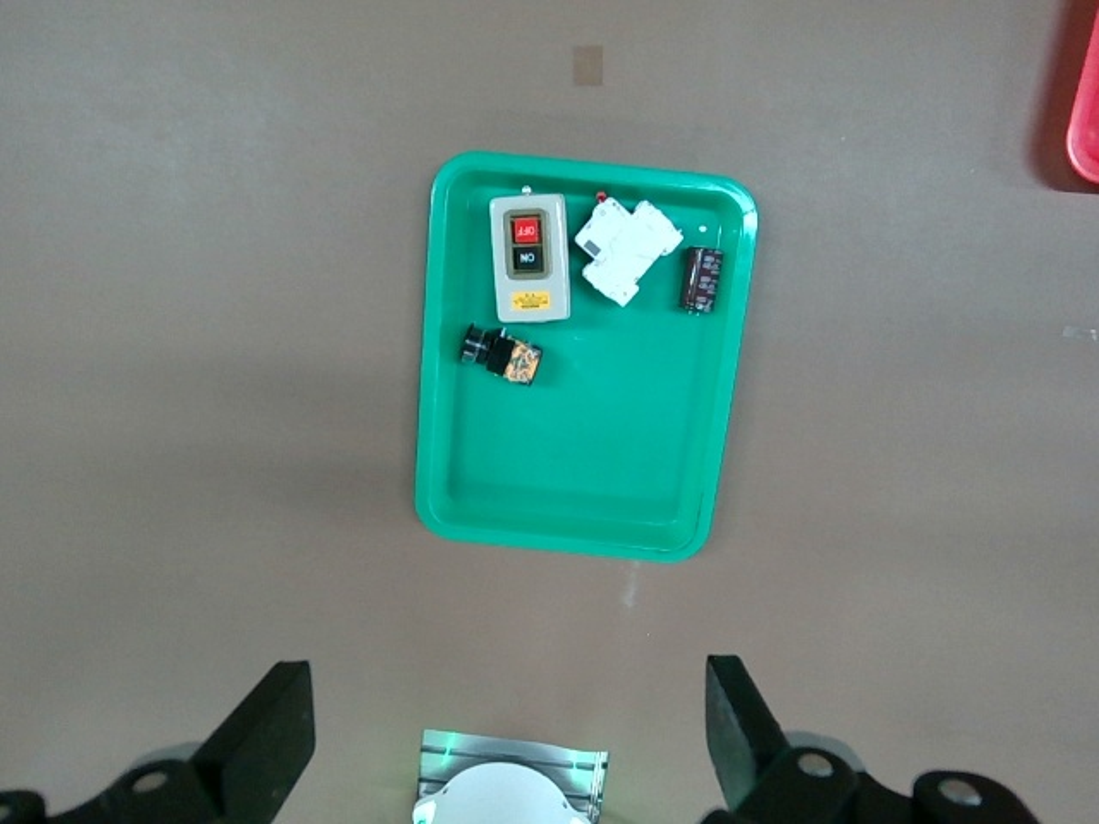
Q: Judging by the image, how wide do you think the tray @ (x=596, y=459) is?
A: ~261 mm
